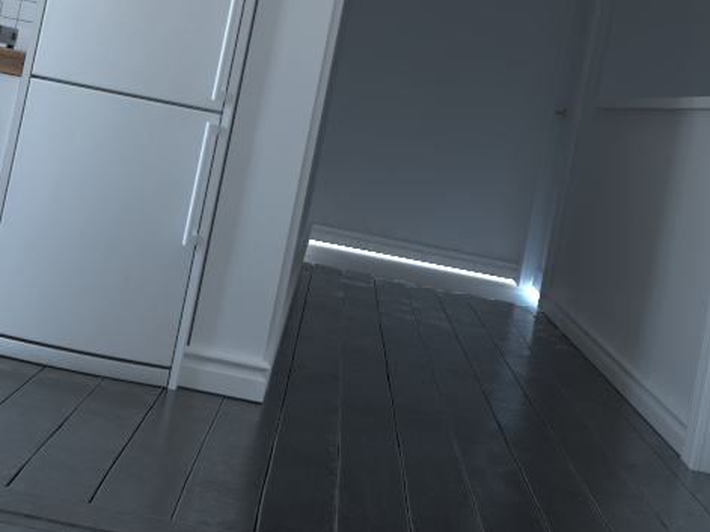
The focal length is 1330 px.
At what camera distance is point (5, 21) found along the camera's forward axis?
453 cm

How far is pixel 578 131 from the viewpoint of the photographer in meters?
7.46

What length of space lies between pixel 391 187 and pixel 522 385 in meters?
3.75

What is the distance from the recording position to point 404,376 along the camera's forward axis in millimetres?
4888

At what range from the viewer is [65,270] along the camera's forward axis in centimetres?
391

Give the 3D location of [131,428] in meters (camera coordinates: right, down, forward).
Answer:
(-0.57, 0.40, 3.48)

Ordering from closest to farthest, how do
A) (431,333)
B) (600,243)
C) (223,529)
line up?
1. (223,529)
2. (431,333)
3. (600,243)

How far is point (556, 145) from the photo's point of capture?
841 centimetres

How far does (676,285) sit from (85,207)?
2227 mm

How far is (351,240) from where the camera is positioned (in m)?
8.81

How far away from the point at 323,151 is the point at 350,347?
3.54 m

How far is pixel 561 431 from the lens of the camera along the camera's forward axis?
4490mm

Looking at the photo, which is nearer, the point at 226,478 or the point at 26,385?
the point at 226,478

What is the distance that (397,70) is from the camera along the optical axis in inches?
343

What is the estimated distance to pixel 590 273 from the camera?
6.50m

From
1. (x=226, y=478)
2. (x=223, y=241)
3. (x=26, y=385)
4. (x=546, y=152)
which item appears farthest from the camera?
(x=546, y=152)

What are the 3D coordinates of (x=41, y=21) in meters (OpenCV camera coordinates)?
(-0.93, -0.71, 3.85)

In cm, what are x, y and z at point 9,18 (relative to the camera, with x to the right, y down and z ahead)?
(-120, -85, 453)

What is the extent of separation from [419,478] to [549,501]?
347mm

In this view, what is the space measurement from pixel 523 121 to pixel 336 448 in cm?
537

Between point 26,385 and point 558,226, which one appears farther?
point 558,226

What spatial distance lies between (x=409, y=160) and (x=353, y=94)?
1.87 feet

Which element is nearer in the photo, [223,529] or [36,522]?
[36,522]
